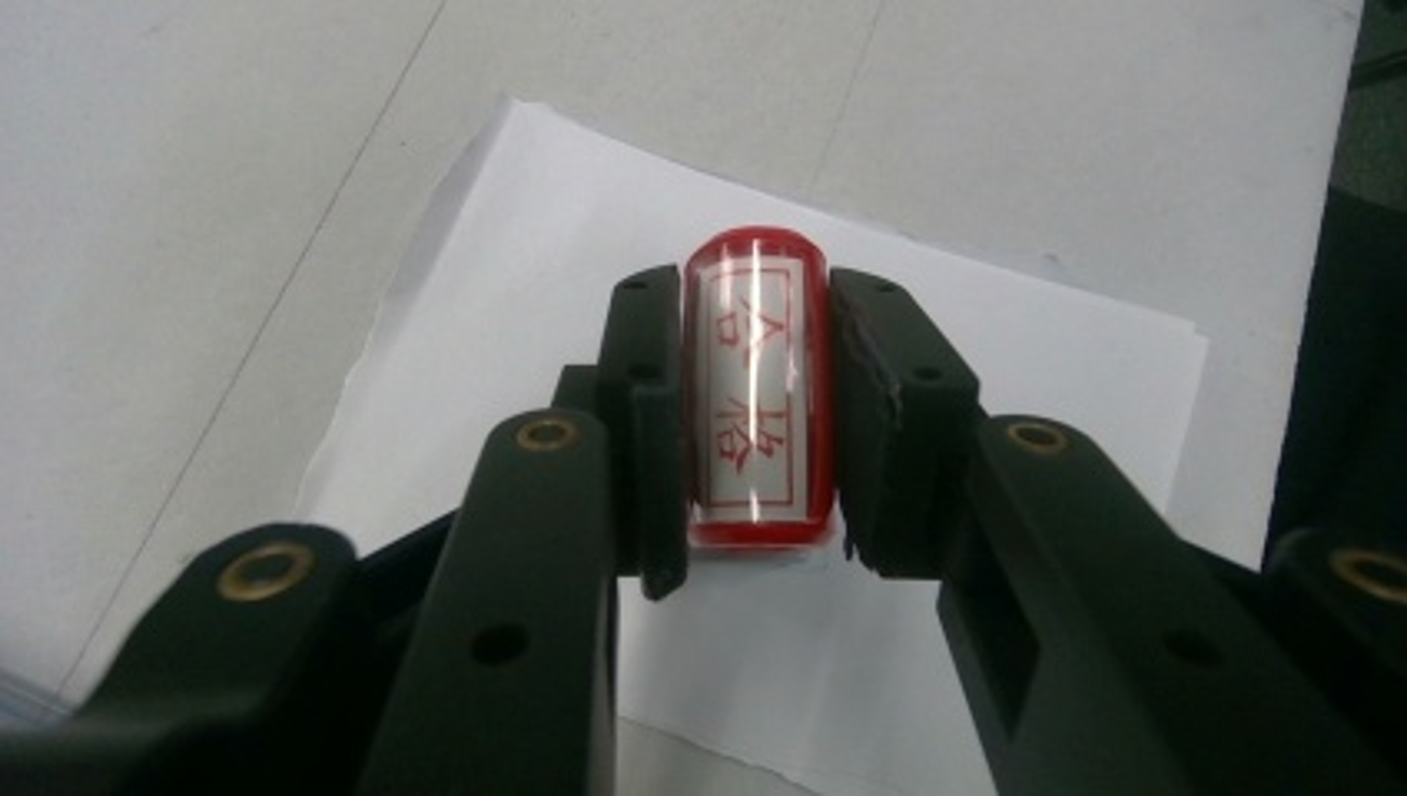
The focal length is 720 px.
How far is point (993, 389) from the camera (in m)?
0.145
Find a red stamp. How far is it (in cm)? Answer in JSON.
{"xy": [758, 399], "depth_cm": 10.3}
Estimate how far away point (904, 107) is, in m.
0.160
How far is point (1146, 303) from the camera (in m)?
0.152
